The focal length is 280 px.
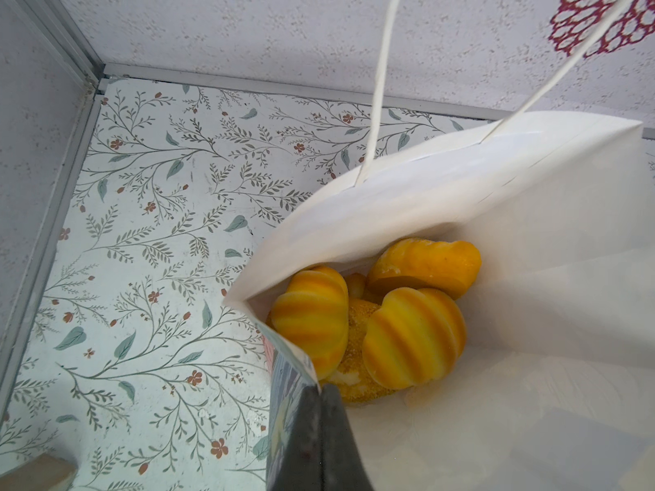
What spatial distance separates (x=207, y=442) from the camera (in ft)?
1.009

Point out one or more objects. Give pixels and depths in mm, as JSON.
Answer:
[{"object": "paper bag", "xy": [545, 255], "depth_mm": 171}]

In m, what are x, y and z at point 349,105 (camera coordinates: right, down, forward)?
(0.034, -0.213, 0.446)

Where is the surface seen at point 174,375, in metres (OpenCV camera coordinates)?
(-0.180, 0.143, 0.320)

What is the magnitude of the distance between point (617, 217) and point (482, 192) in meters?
0.061

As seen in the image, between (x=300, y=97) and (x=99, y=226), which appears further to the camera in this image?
(x=300, y=97)

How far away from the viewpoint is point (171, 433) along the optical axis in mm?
306

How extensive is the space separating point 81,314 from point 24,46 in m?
0.340

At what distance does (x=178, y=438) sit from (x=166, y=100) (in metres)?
0.430

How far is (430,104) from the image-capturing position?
47.0 cm

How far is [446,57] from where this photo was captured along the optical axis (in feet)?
1.386

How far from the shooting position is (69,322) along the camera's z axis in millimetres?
322

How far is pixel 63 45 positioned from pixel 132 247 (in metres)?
0.307

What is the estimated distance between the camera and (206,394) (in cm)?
31.9

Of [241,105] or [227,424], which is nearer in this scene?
[227,424]

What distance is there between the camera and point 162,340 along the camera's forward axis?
32.8 centimetres

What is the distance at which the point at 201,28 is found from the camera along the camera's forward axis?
389 millimetres
